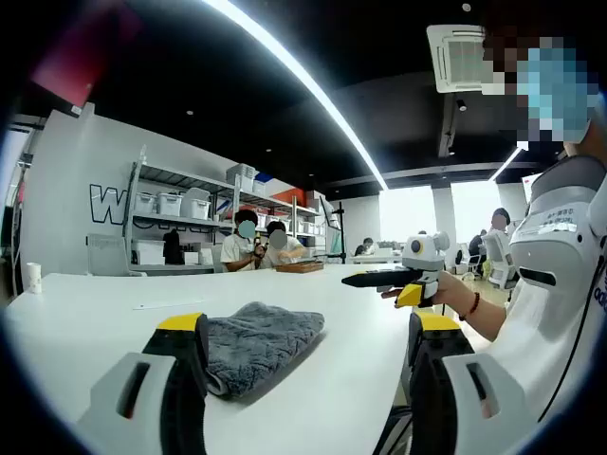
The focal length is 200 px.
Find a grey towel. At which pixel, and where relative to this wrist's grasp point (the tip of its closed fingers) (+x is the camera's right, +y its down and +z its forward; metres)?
(258, 344), offset (-0.063, 0.108, 0.110)

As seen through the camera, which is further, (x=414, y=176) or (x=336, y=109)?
(x=414, y=176)

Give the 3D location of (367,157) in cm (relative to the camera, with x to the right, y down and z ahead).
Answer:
(112.3, -130.3, 345.8)

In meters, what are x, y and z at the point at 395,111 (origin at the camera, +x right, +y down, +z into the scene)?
(1.372, -1.819, 2.530)

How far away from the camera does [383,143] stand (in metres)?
3.546

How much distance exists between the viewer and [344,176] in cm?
521.5

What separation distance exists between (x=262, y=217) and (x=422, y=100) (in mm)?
3225

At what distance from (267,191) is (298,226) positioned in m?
1.043

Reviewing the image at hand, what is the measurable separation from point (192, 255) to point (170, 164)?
1411 mm

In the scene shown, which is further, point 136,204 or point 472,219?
point 472,219

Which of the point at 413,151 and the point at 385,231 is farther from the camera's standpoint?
the point at 385,231

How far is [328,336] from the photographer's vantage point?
349 mm

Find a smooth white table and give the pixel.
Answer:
(114, 304)

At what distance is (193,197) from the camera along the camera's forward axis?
2.131 meters

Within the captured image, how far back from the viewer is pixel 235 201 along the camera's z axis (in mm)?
2670

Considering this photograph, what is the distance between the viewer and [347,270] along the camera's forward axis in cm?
147.6

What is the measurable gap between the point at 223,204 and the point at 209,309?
9.906 ft

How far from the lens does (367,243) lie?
15.581 feet

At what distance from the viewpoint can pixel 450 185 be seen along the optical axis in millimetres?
4829
